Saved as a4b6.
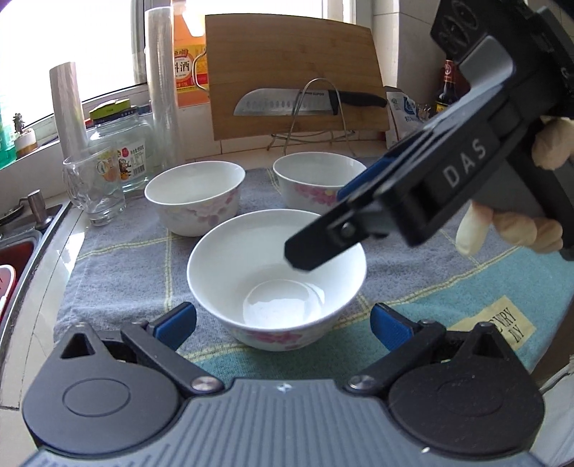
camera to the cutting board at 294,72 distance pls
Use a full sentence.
In this image, the depth of the cutting board at 294,72 is roughly 41.3 cm.
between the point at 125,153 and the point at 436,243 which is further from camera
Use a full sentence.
Of the point at 125,153 and the point at 436,243, the more remote from the camera is the point at 125,153.
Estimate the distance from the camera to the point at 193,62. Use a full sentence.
The point at 193,62 lies at roughly 37.5 cm from the camera.
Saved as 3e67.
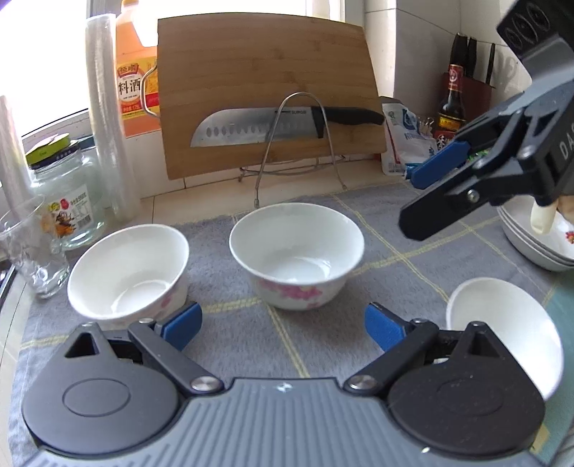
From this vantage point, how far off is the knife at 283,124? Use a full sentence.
The distance between the lens and the knife at 283,124 is 34.3 cm.
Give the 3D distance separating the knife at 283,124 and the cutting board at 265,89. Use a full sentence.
A string stretched from the knife at 283,124 to the cutting board at 265,89 would measure 5.9 cm.
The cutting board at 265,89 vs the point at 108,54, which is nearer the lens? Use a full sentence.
Between the point at 108,54 and the cutting board at 265,89, the nearer to the camera turns out to be the point at 108,54.
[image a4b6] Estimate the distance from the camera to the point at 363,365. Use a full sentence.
The image puts the point at 363,365 at a depth of 17.0 cm.
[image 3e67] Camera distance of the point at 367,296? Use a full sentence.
The point at 367,296 has a depth from the camera of 22.3 cm.
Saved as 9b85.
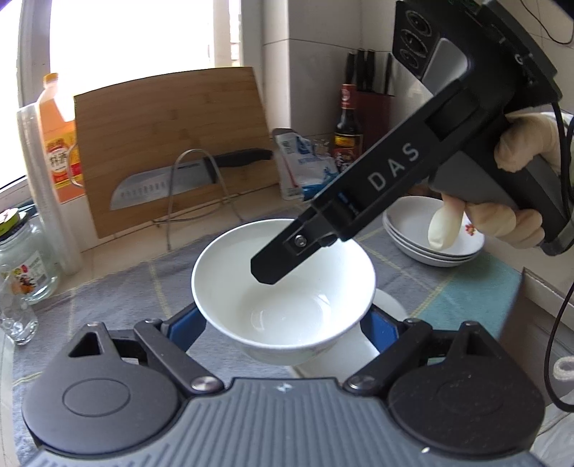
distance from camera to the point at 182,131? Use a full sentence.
Relative to the camera, the point at 182,131 sits at a depth of 40.1 cm.
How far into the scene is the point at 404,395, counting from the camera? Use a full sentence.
The distance between the camera and the point at 404,395 comes out to 5.2 cm.
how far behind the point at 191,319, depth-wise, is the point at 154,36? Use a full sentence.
In this image, the point at 154,36 is behind the point at 191,319 by roughly 31.5 cm.
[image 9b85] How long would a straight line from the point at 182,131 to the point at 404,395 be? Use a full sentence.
The straight-line distance between the point at 182,131 and the point at 404,395 is 47.0 cm.
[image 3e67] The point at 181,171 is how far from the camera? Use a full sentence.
Measured from the camera, the point at 181,171 is 31.8 cm away.
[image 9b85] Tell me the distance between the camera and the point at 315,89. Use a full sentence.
The camera is separated from the point at 315,89 by 57.6 cm.
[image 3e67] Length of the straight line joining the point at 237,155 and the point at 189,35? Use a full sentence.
Between the point at 237,155 and the point at 189,35, the distance is 20.3 cm.
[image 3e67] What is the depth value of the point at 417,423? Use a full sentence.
From where the picture was taken, the point at 417,423 is about 4.3 cm away.
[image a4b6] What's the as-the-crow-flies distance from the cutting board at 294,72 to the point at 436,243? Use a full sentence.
The Euclidean distance from the cutting board at 294,72 to the point at 436,243 measures 37.7 cm.
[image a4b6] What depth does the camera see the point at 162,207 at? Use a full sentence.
Seen from the camera, the point at 162,207 lies at a depth of 23.4 cm.
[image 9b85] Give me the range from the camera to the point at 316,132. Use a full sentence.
The point at 316,132 sits 63.0 cm from the camera.
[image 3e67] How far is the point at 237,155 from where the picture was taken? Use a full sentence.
The range from the camera to the point at 237,155 is 33.8 cm.
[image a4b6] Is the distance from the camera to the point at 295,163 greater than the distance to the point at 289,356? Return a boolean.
True
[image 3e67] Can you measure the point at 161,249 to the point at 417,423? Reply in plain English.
Straight-line distance, the point at 161,249 to the point at 417,423: 23.4 cm.
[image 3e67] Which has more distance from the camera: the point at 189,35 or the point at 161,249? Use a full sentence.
Between the point at 161,249 and the point at 189,35, the one lying at greater depth is the point at 189,35.
